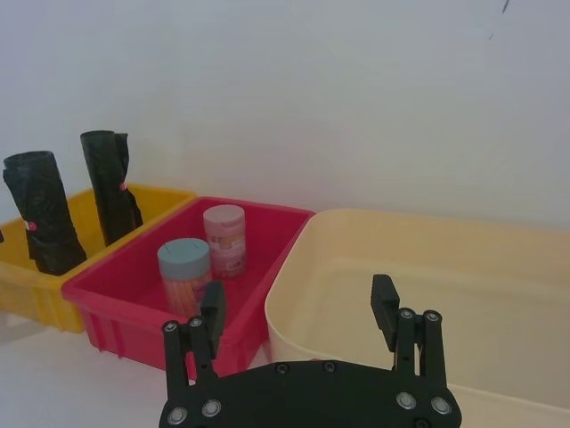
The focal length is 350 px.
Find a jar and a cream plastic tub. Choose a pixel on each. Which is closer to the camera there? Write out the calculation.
Jar: at (183, 258), depth: about 32.6 cm
Cream plastic tub: at (495, 278), depth: about 41.0 cm
Comparison: 32.6 < 41.0
Closer to the camera: jar
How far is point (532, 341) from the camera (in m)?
0.34
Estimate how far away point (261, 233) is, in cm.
47.5
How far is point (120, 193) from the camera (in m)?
0.45
